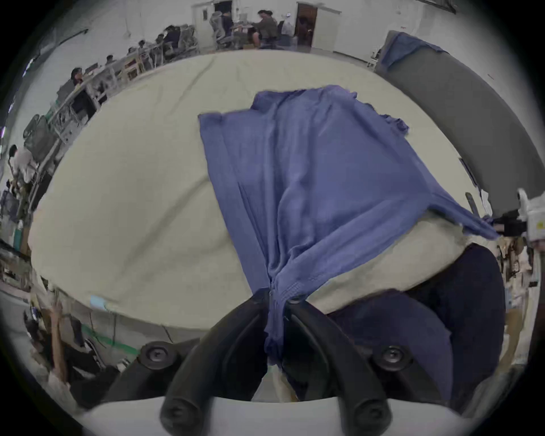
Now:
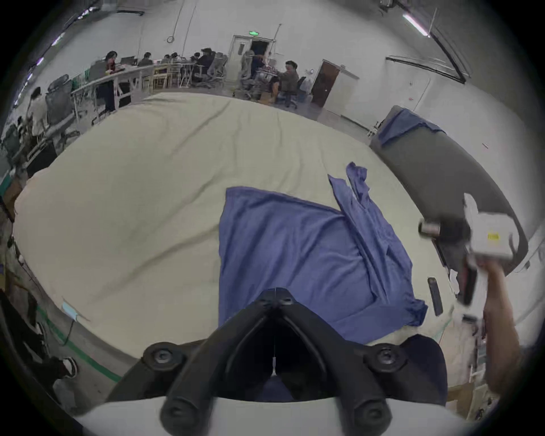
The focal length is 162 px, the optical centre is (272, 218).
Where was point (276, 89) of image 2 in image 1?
[257, 39]
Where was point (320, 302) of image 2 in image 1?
[384, 206]
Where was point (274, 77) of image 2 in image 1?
[250, 28]
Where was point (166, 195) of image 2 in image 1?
[182, 137]
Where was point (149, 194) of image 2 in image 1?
[162, 143]
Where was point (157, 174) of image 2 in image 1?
[166, 125]
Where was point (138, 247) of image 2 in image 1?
[163, 194]
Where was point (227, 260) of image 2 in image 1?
[274, 173]
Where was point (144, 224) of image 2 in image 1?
[164, 170]
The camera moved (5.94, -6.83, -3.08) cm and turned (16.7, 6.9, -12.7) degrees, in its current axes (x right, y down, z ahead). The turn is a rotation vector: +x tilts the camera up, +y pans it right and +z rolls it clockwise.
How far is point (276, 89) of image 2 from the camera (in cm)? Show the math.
Same point in image 1: (257, 39)
Lens distortion: too large to triangulate
Estimated depth ~ 310.5 cm
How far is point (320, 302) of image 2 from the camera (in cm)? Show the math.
Same point in image 1: (384, 206)
Lens distortion: too large to triangulate
Estimated depth ~ 26.0 cm
